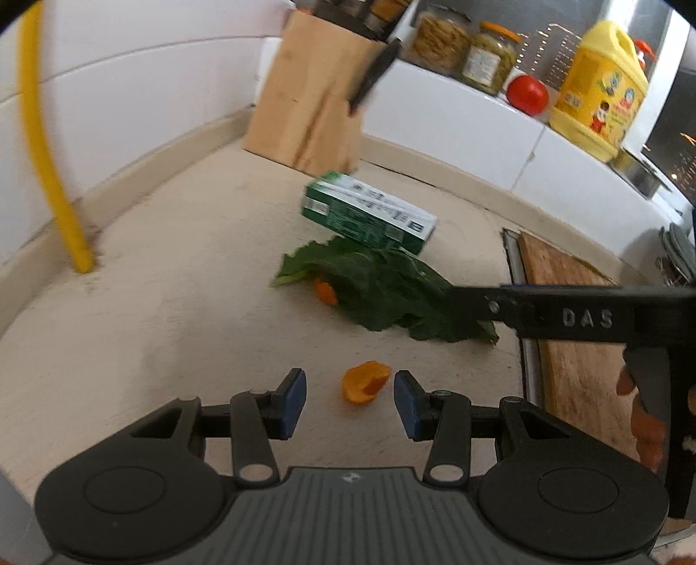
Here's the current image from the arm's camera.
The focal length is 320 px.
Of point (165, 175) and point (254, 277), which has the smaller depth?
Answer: point (254, 277)
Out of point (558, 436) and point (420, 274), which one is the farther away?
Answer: point (420, 274)
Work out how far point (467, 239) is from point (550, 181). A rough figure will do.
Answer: roughly 20 centimetres
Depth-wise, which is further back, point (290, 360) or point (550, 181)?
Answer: point (550, 181)
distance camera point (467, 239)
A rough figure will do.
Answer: roughly 39 centimetres
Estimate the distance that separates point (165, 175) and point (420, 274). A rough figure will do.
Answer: roughly 32 centimetres
